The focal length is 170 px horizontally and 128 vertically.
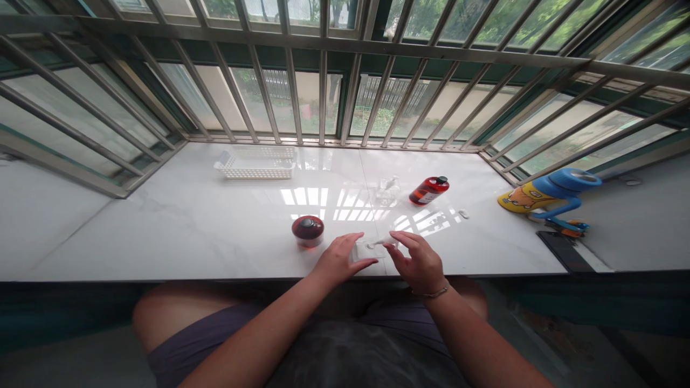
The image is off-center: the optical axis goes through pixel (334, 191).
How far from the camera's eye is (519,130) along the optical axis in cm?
73.0

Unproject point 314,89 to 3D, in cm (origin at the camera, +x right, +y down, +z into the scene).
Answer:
(-76.1, -510.6, 630.0)

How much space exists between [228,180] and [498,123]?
1154 mm

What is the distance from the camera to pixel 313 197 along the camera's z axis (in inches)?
50.72

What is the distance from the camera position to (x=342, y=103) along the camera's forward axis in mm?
656

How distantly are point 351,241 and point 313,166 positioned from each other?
2.152ft

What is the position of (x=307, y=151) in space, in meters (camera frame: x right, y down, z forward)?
(-0.128, -0.257, 0.799)

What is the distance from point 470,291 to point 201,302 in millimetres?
771

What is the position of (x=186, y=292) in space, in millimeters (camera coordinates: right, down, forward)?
(-388, 352, 437)

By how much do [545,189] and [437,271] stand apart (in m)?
0.52

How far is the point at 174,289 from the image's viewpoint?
444mm

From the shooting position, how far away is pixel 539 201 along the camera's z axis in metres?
0.51

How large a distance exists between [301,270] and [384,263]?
0.22 meters

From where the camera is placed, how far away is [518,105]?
25.44 inches

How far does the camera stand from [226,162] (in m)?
0.61

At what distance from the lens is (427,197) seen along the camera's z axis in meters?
0.52

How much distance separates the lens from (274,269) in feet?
1.34
